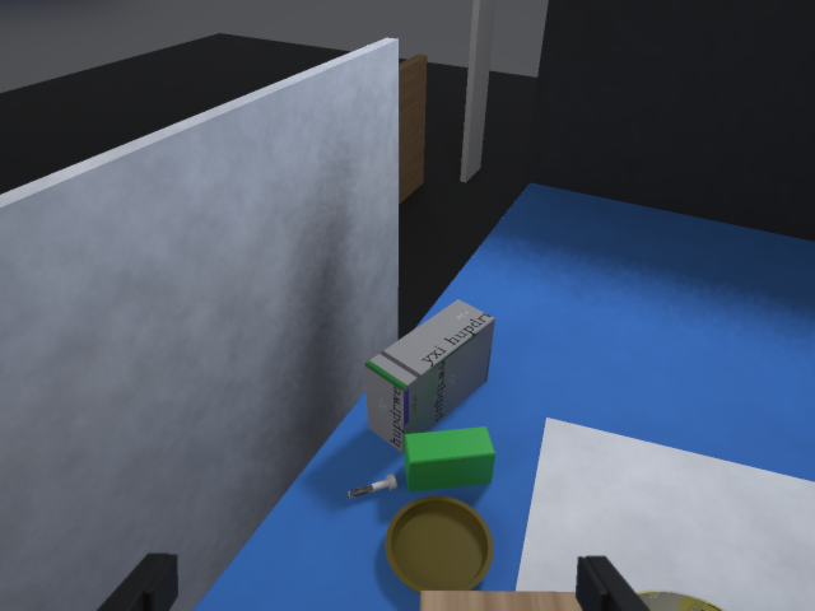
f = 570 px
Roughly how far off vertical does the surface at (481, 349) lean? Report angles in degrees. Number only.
0
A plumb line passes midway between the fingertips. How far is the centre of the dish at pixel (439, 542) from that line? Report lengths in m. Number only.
0.145
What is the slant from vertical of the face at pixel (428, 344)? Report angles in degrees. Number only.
90
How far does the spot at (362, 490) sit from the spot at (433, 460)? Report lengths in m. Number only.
0.058
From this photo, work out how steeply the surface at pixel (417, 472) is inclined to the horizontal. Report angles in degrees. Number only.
90
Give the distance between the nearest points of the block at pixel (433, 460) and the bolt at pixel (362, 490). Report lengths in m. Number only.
0.008
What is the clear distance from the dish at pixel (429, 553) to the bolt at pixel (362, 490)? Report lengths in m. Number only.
0.019
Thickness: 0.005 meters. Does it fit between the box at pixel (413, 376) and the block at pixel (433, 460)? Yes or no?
Yes
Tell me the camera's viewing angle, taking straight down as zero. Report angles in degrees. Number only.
53
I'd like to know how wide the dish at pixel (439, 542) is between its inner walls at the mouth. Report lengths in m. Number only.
0.065
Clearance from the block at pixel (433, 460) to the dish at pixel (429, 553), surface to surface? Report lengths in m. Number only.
0.012
